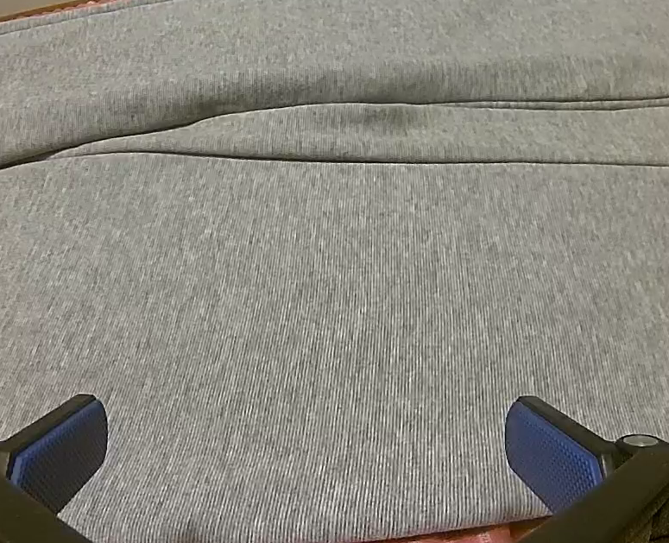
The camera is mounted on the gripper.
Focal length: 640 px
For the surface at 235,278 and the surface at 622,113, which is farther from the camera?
the surface at 622,113
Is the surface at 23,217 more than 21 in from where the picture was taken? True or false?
false
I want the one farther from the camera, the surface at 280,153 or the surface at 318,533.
the surface at 280,153
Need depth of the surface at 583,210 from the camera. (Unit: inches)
roughly 13.6 in
